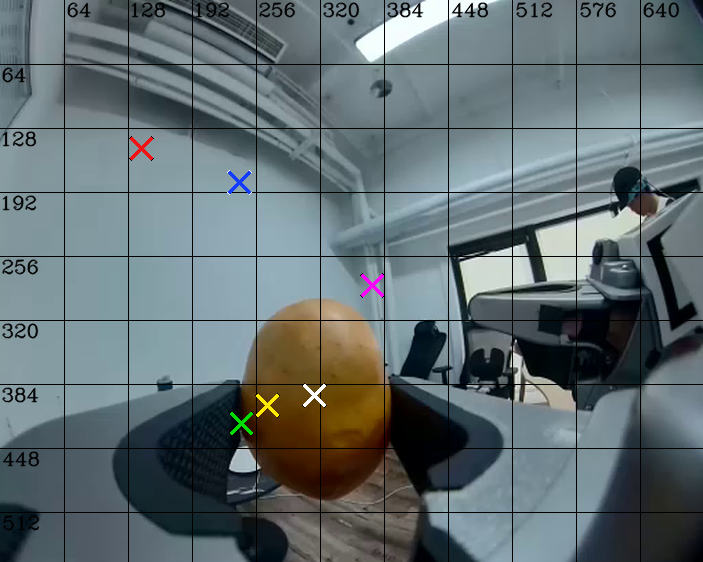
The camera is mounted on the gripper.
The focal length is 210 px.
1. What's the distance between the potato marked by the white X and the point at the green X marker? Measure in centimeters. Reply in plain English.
The distance from the potato marked by the white X to the point at the green X marker is 3.4 cm.
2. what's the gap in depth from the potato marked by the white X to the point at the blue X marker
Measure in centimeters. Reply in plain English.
The additional distance from the camera to the point at the blue X marker, beyond the potato marked by the white X, is 142.6 cm.
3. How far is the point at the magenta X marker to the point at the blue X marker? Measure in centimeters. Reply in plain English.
The distance separating the point at the magenta X marker and the point at the blue X marker is roughly 171.0 cm.
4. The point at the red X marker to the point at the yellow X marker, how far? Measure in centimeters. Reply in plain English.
A string stretched from the point at the red X marker to the point at the yellow X marker would measure 180.6 cm.
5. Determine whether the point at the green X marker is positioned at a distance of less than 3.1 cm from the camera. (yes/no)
no
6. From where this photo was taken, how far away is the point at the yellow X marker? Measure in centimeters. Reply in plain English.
From the viewpoint of this photo, the point at the yellow X marker is 5.2 cm away.
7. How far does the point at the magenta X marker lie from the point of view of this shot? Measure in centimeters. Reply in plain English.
Looking through the camera, the point at the magenta X marker is about 239.3 cm away.
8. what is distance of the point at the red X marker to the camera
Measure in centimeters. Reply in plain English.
The distance from the camera to the point at the red X marker is 81.6 cm.
